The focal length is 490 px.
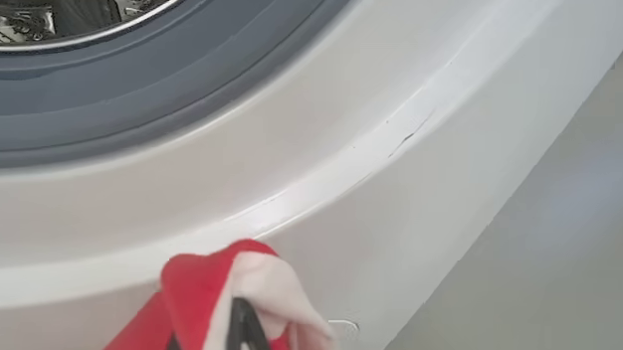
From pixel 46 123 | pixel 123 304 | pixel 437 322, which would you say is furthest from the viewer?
pixel 437 322

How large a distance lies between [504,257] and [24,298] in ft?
1.912

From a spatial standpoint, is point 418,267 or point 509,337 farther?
point 509,337

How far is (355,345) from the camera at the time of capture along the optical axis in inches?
17.15

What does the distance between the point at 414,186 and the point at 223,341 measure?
21.5 cm

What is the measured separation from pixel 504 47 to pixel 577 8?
0.106 feet

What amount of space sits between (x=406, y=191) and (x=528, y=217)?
51.8cm

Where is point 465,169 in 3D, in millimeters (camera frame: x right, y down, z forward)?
(85, -2, 288)

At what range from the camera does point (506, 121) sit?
0.883 ft

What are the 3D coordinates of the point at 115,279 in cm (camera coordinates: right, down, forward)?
(-10.4, 5.6, 24.4)

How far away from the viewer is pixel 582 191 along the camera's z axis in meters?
0.810

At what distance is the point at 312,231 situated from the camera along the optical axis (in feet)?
0.902

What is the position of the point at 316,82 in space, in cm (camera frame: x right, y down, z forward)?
(0.2, -4.2, 22.7)

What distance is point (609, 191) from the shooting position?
83.2 centimetres

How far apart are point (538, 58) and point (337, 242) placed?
13.7 centimetres

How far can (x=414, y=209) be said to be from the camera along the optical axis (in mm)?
299

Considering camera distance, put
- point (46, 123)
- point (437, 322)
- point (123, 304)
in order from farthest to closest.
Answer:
1. point (437, 322)
2. point (123, 304)
3. point (46, 123)

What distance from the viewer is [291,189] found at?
10.31 inches

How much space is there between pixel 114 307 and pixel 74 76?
5.02 inches

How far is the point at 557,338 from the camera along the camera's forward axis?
57.5 cm

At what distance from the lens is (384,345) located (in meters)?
0.465

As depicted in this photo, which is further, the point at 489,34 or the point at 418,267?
the point at 418,267

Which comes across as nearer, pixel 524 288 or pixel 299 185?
pixel 299 185
